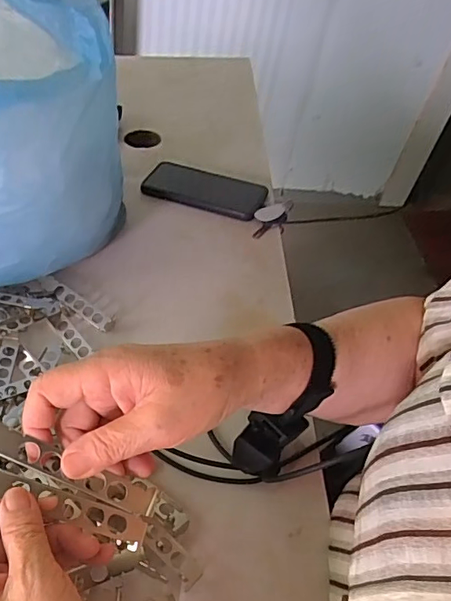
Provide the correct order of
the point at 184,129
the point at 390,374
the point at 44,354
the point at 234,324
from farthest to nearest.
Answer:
the point at 184,129 → the point at 234,324 → the point at 44,354 → the point at 390,374

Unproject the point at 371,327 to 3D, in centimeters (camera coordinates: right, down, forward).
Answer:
(10.0, 3.0, 39.0)

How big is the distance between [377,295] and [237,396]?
5.887 feet

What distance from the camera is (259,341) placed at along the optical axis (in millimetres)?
315

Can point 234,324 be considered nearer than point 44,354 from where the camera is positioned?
No

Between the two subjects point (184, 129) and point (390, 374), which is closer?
point (390, 374)

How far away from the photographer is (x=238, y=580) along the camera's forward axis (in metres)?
0.33

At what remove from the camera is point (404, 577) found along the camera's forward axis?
0.23 m

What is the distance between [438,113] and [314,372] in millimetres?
1749

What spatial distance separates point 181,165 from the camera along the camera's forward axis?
0.77 m

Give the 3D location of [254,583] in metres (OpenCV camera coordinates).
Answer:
(0.025, 0.218, 0.331)

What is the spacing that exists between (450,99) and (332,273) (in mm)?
568

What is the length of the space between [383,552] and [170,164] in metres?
0.63

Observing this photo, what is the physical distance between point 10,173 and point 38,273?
0.456 feet

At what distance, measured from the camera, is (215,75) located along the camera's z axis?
1.01 meters

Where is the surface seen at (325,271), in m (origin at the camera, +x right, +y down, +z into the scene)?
(0.324, -0.055, 1.954)

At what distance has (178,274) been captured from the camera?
1.970 ft

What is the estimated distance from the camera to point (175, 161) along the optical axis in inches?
30.52

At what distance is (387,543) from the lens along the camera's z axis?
0.787ft

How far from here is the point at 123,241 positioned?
630mm

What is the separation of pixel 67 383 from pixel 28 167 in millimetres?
243

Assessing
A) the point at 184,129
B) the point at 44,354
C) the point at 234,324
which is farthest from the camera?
the point at 184,129
